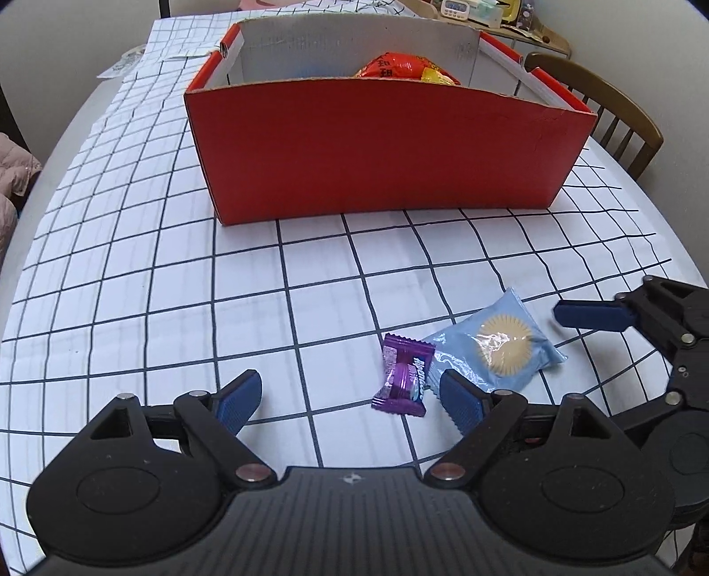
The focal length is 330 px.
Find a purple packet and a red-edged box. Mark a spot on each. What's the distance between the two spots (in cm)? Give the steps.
Purple packet: at (407, 359), depth ≈ 17.2 cm
Red-edged box: at (294, 137), depth ≈ 16.9 cm
Gap across the image ≈ 13.7 cm
Depth gap = 17.2 − 16.9 = 0.3 cm
Distance = √(gap across the image² + depth gap²) = √(13.7² + 0.3²) = 13.7 cm
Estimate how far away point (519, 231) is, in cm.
23.9
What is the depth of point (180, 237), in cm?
21.8
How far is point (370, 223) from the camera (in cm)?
23.2
